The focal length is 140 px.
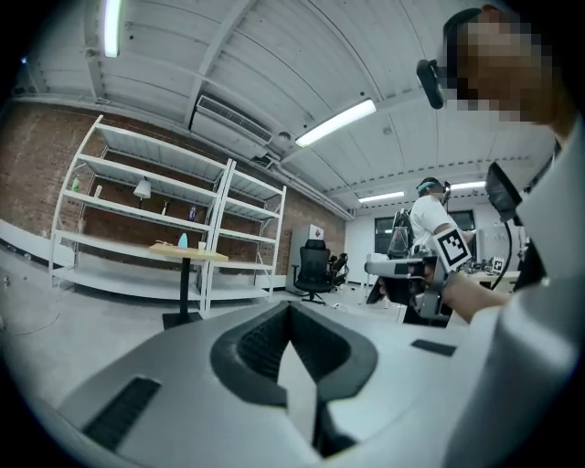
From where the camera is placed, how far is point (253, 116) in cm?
178.6

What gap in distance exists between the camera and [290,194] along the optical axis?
335.1cm

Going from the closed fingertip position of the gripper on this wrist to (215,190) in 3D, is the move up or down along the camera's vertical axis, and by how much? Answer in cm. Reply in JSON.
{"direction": "up", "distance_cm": 76.3}

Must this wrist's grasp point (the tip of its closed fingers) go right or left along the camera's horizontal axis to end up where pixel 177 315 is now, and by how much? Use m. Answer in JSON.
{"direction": "left", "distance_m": 1.140}

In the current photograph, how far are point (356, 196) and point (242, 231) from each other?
139.46 inches

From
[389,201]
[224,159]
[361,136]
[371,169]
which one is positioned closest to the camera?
[361,136]

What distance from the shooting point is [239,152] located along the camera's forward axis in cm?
226.2

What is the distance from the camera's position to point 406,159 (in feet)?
6.99

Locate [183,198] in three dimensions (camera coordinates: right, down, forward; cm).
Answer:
(-162.8, -52.4, 172.5)

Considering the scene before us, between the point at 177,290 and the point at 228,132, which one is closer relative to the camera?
the point at 177,290

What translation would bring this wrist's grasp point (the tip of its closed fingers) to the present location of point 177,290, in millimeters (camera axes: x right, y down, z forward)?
(-1466, 671, 1285)

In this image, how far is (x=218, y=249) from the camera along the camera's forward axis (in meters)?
2.17

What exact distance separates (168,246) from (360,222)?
18.348 feet

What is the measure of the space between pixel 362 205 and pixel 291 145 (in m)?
3.47

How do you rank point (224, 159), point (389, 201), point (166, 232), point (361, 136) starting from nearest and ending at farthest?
point (166, 232), point (361, 136), point (224, 159), point (389, 201)

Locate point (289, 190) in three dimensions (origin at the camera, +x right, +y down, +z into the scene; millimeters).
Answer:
(-67, -1075, 3344)

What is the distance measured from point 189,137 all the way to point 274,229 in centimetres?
243.2

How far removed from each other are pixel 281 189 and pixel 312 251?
1729 millimetres

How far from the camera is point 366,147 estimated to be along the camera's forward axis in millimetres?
2143

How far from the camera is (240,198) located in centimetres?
245.3

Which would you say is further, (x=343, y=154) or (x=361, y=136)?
(x=343, y=154)

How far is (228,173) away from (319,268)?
6.451 ft

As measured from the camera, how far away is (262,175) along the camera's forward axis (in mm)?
2824

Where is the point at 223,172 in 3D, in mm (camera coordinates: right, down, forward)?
(-959, -862, 1728)

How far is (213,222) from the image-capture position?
1.53m

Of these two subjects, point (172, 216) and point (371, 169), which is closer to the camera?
point (172, 216)

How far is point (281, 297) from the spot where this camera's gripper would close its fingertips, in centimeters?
260.8
